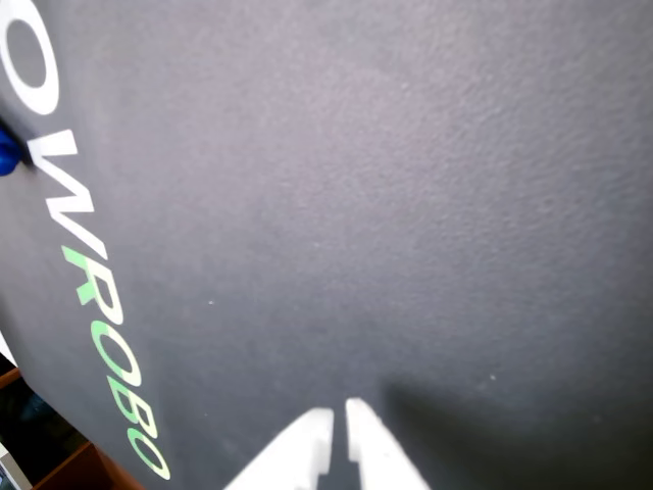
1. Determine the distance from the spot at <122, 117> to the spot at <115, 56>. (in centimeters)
1.6 centimeters
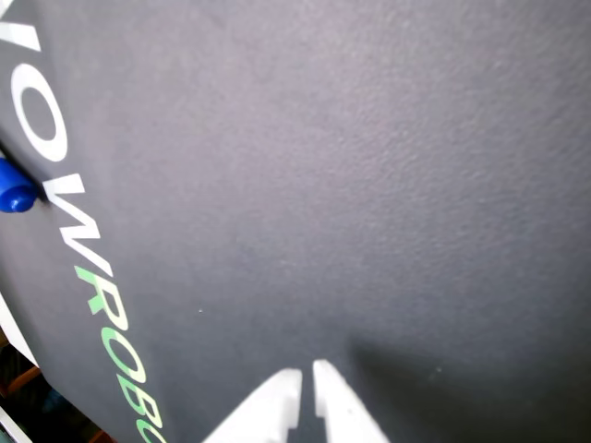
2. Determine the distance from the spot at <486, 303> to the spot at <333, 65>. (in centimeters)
5.8 centimeters
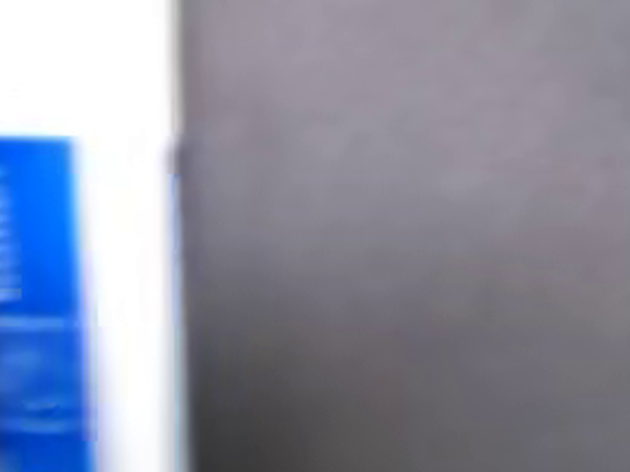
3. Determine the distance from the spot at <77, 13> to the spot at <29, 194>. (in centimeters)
1.5 centimeters
